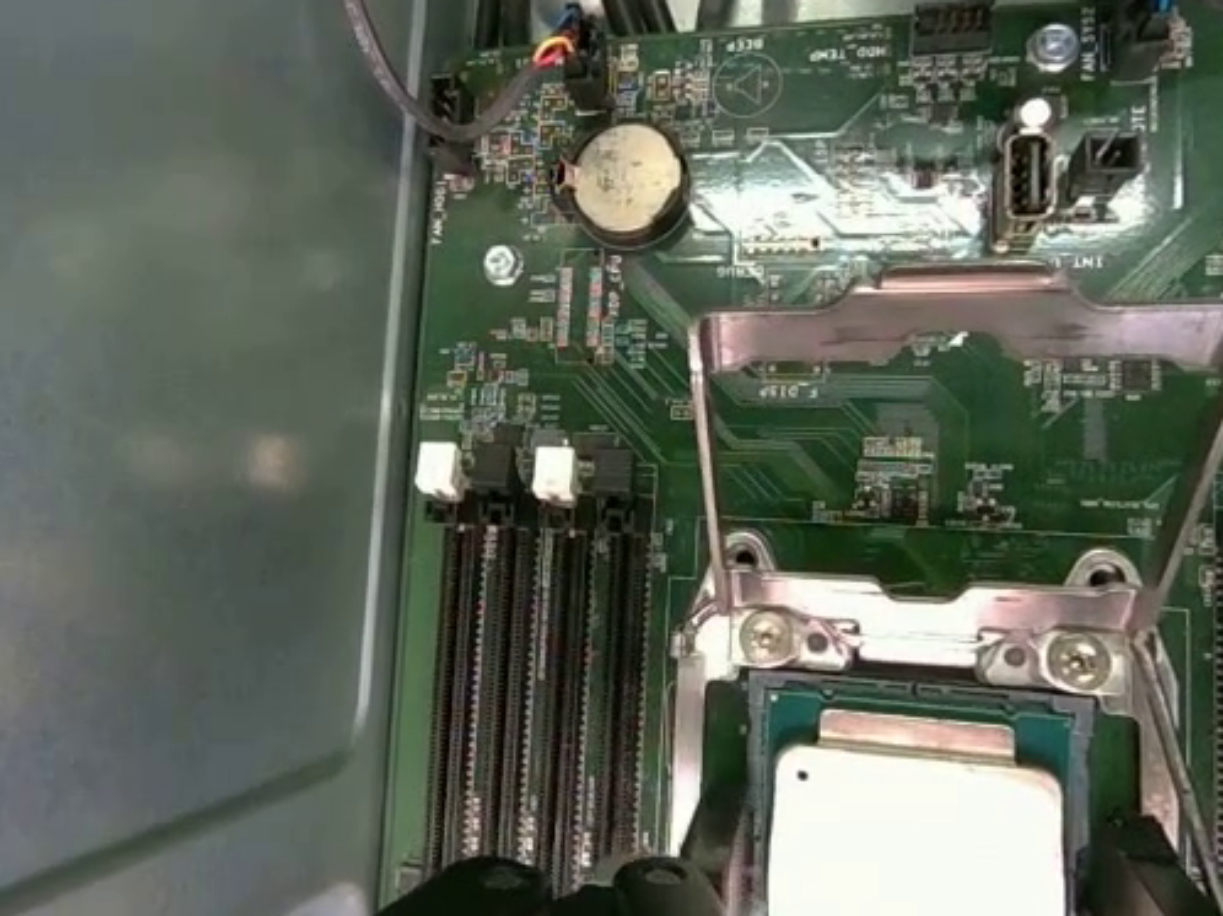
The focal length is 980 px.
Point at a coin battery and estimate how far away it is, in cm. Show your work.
Location: (625, 175)
Opposite edges: (580, 138), (676, 227)
Span in pixels = √((676 - 580)² + (227 - 138)²) = 131 px
Actual span ≈ 2.3 cm
Depth = focal length × actual span / span in pixels = 980 × 2.3 / 131 = 17.2 cm
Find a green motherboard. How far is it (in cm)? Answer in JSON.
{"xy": [519, 332], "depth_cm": 17.5}
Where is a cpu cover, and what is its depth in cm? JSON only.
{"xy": [978, 313], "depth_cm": 14.2}
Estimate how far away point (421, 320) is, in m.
0.181
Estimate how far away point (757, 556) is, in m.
0.160
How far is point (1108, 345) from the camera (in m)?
0.144
